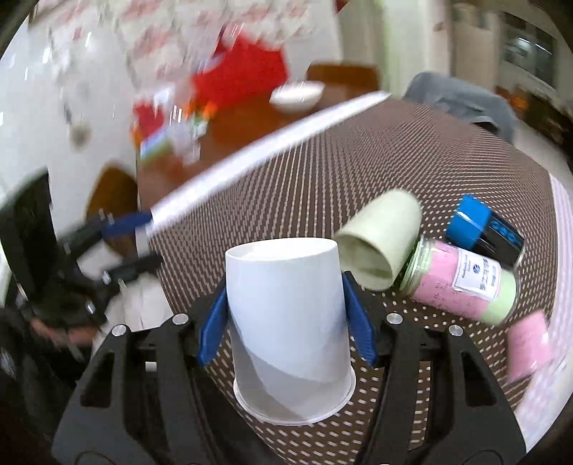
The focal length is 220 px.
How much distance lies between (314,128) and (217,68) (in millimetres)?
518

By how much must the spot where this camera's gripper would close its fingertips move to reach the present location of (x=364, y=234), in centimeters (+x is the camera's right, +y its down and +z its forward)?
(6.8, -2.5, 6.2)

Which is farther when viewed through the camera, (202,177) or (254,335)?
(202,177)

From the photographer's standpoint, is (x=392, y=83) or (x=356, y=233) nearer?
(x=356, y=233)

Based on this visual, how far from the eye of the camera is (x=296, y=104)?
0.59 meters

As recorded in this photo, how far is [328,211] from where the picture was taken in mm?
320

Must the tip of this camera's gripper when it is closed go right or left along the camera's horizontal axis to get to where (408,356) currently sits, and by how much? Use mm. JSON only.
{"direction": "right", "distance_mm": 37}

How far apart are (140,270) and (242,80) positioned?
88.4 cm

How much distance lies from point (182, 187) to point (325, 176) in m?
0.31

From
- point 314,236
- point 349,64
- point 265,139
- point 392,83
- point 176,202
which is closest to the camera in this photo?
point 314,236

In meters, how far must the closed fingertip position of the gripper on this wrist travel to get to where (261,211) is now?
0.23

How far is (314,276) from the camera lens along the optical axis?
0.09m

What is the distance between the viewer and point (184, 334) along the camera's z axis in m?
0.07

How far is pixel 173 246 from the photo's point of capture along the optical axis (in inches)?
12.99

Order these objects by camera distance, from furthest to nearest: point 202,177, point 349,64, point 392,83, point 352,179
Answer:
point 392,83, point 349,64, point 202,177, point 352,179

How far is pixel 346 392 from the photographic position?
9.5 centimetres

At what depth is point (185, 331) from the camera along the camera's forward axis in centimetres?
6.9

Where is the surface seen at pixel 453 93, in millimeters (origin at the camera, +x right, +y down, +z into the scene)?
(670, -518, 590)

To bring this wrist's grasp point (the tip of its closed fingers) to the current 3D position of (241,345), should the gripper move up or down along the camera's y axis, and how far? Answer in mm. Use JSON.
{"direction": "down", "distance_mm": 21}

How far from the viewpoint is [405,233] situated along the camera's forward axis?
0.646 ft

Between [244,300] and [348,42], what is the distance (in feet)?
8.42

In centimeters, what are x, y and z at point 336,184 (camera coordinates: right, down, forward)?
(8.0, -6.2, 35.8)

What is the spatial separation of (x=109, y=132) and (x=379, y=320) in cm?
108.5

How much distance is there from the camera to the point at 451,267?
166 mm

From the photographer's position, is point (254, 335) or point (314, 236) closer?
point (254, 335)

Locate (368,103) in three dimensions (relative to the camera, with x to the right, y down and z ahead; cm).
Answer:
(25.5, -37.3, 59.6)

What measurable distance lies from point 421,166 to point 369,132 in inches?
6.43
